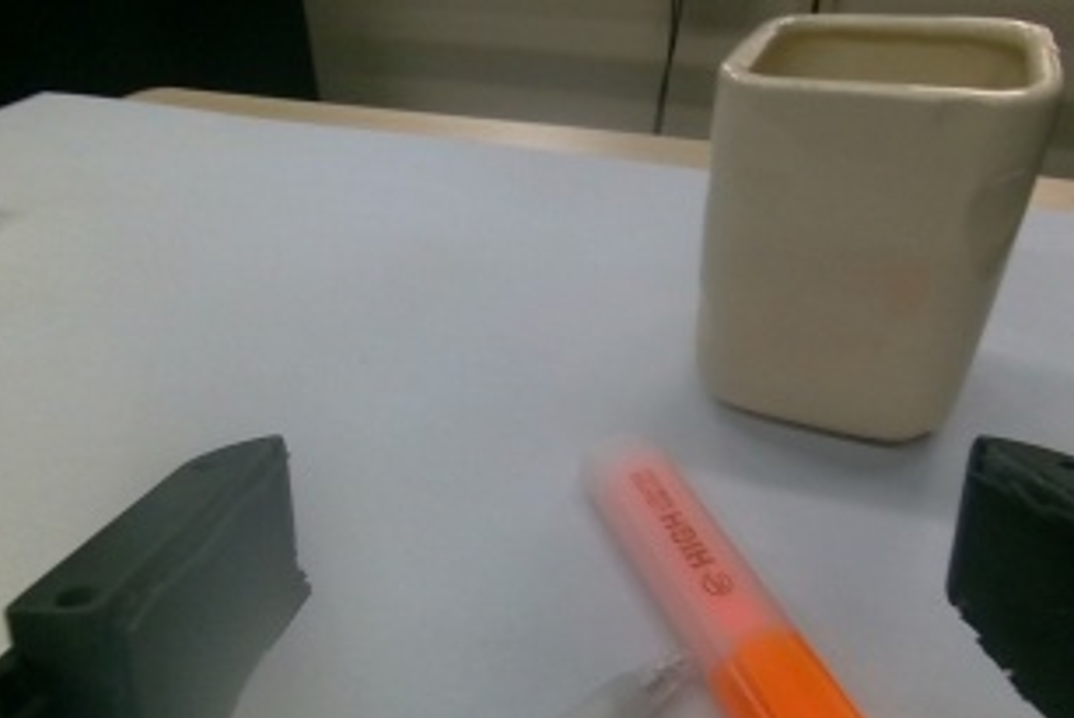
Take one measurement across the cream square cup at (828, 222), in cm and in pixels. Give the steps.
Real span ≈ 7.6 cm
Endpoints: (708, 213), (1015, 236)
Span in the image = √((1015 − 708)² + (236 − 213)²) = 308 px
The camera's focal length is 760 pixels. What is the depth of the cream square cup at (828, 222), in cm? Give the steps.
Depth = focal length × real span ÷ span in the image = 760 × 7.6 ÷ 308 = 18.8 cm
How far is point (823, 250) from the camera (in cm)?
20.1
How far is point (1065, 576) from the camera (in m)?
0.075
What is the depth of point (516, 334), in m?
0.301
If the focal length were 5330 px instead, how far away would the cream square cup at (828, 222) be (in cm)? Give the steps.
Depth = focal length × real span ÷ span in the image = 5330 × 7.6 ÷ 308 = 131.5 cm
